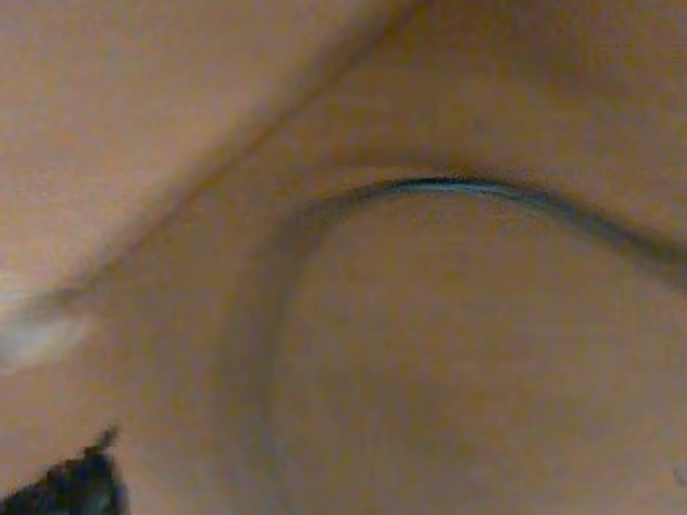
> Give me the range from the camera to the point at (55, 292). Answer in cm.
19.7 cm from the camera.
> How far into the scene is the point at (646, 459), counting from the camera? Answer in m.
0.157 m, roughly.
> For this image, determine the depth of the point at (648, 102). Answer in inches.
6.5 in.
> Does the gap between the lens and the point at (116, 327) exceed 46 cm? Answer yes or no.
no
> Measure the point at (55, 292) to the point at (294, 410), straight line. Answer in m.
Best guess: 0.079 m.
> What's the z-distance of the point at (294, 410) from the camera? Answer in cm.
Roughly 18.1 cm from the viewpoint.
